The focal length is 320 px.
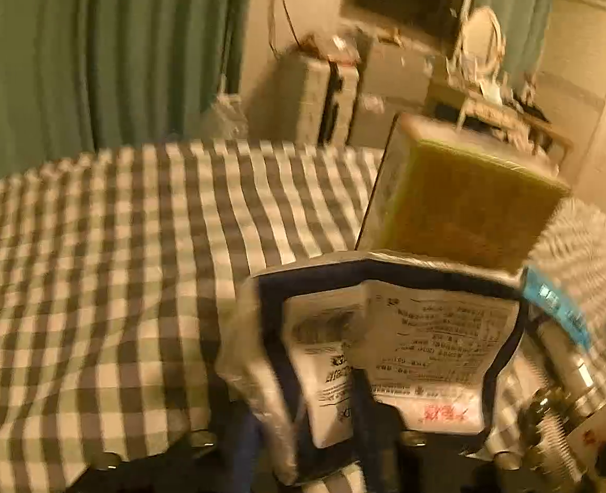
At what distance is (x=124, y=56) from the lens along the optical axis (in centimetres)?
130.8

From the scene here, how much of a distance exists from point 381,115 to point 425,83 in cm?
34.0

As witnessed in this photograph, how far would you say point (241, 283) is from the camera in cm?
15.6

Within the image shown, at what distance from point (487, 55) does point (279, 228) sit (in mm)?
2371

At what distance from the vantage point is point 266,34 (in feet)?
4.789

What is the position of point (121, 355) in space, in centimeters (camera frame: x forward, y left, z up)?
(11.3, 7.6, -4.2)

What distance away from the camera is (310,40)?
1.362 m

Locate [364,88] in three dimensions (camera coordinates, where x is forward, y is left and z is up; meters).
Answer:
(1.403, -0.289, 0.767)

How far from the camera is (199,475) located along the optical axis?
0.193 ft

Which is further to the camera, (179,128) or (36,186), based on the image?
(179,128)

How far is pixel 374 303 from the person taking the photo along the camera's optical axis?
97mm

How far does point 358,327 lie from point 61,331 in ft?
0.450

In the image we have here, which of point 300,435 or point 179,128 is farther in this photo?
point 179,128

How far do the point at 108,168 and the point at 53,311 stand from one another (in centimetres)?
11.6

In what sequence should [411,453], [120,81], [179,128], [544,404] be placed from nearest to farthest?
[411,453], [544,404], [120,81], [179,128]

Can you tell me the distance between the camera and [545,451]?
108mm

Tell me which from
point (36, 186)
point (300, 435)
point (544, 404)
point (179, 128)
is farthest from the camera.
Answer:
point (179, 128)

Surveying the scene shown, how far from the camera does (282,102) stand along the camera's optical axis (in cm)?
159.2

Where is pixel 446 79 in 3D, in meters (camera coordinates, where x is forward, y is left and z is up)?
(1.614, -0.834, 1.029)

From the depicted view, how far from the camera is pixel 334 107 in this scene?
4.654 feet

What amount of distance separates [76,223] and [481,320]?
219 mm

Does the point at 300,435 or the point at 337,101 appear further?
the point at 337,101

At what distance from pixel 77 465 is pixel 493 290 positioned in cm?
16.4
